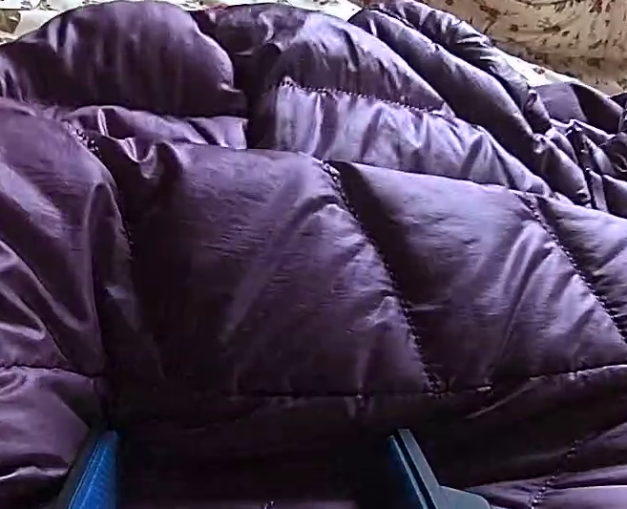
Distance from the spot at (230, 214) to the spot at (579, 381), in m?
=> Close to 0.080 metres.
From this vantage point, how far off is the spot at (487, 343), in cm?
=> Depth: 11.1 centimetres.
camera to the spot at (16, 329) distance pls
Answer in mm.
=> Estimated at 88 millimetres.
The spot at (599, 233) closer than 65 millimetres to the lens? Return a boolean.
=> False
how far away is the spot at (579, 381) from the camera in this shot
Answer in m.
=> 0.115 metres, roughly.
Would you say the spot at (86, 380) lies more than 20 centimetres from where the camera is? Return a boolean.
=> False
